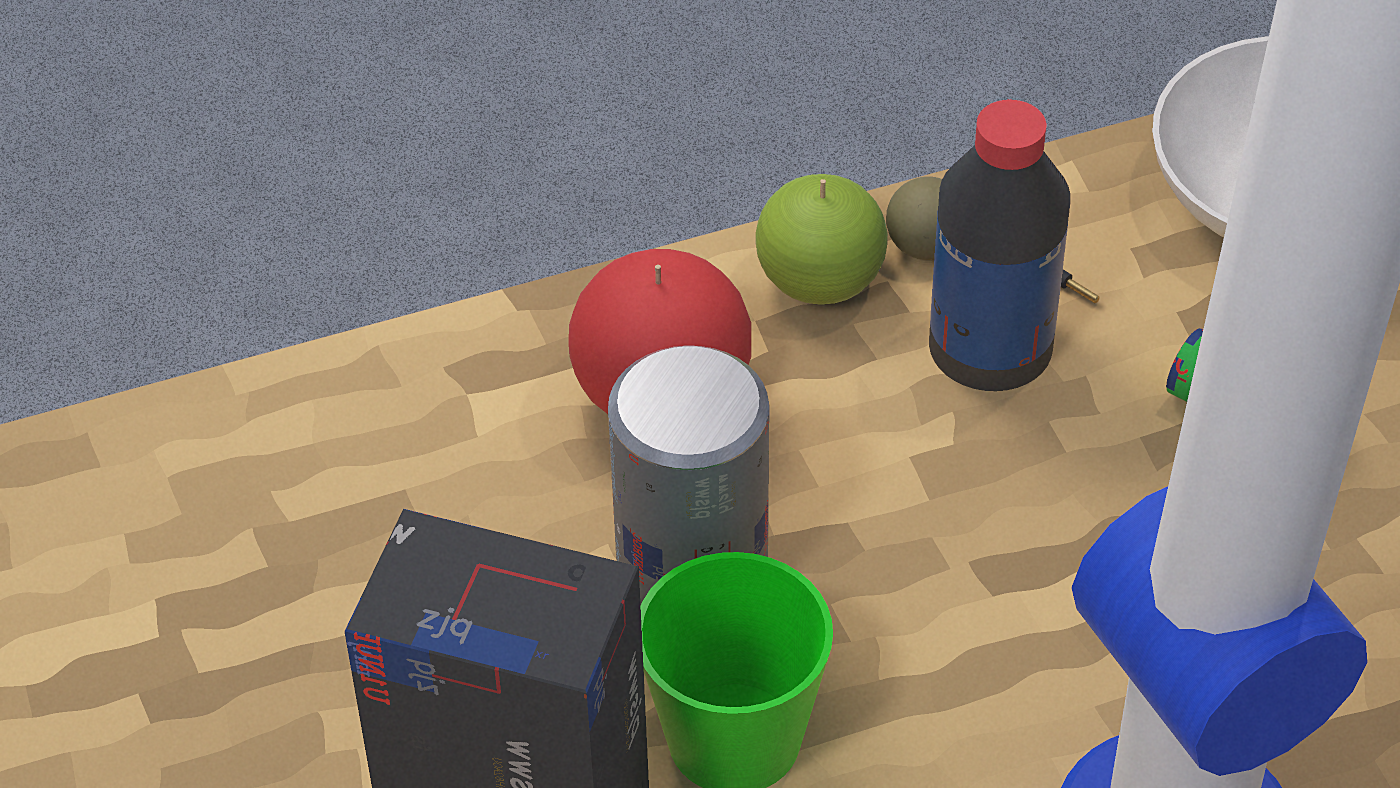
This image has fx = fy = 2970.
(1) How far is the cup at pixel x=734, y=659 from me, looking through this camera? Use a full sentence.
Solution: The camera depth at the cup at pixel x=734, y=659 is 1.25 metres.
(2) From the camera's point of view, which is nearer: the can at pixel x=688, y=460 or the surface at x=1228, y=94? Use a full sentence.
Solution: In the comparison between the can at pixel x=688, y=460 and the surface at x=1228, y=94, the closer to the camera is the can at pixel x=688, y=460.
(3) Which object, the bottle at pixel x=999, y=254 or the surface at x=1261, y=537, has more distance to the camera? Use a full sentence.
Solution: When the bottle at pixel x=999, y=254 and the surface at x=1261, y=537 are compared by camera distance, the farther is the bottle at pixel x=999, y=254.
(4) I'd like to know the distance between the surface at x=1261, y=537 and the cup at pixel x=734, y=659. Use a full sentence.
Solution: The surface at x=1261, y=537 and the cup at pixel x=734, y=659 sit about 0.32 metres from each other.
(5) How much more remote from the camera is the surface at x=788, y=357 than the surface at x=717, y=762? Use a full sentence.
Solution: From the viewpoint, the surface at x=788, y=357 is farther than the surface at x=717, y=762 by approximately 0.18 metres.
